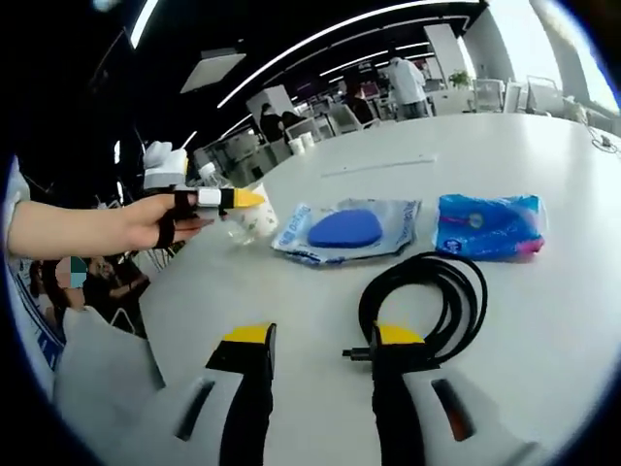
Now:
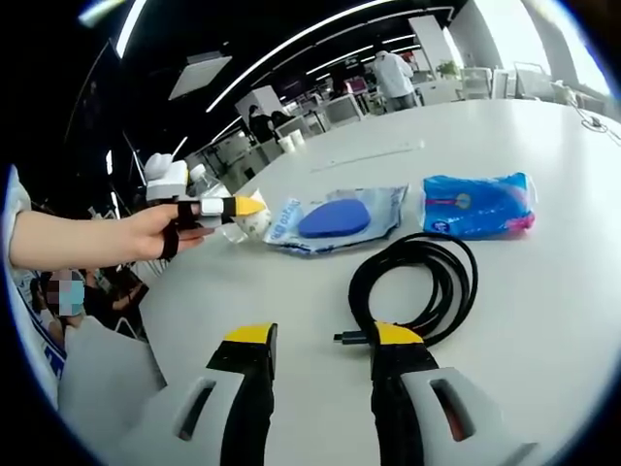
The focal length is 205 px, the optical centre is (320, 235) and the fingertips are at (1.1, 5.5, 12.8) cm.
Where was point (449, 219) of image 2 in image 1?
[462, 239]
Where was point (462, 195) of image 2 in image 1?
[475, 215]
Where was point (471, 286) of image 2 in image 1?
[480, 308]
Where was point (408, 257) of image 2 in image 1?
[419, 275]
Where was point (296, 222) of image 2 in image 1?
[305, 230]
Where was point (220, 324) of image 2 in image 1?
[221, 325]
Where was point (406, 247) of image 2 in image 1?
[418, 264]
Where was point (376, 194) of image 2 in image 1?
[389, 207]
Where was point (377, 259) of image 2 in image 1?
[389, 275]
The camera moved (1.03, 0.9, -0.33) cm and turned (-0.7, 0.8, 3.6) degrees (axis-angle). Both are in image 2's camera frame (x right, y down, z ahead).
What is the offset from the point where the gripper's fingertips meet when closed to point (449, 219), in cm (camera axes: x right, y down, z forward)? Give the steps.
Same point in image 1: (462, 239)
Lens distortion: too large to triangulate
Depth by eye ≈ 18.9 cm
Right of the camera ≈ 13.9 cm
Down from the camera ≈ -1.7 cm
Offset = (right, down, depth) - fingertips = (13.9, -1.7, 18.9) - (1.1, 5.5, 12.8) = (12.8, -7.2, 6.1) cm
Between the fingers? no
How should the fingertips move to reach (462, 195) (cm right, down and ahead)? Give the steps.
Same point in image 1: (475, 215)
Lens distortion: too large to triangulate
Depth by eye ≈ 18.3 cm
Right of the camera ≈ 15.5 cm
Down from the camera ≈ -4.4 cm
Offset = (right, down, depth) - fingertips = (15.5, -4.4, 18.3) - (1.1, 5.5, 12.8) = (14.4, -9.9, 5.5) cm
Between the fingers? no
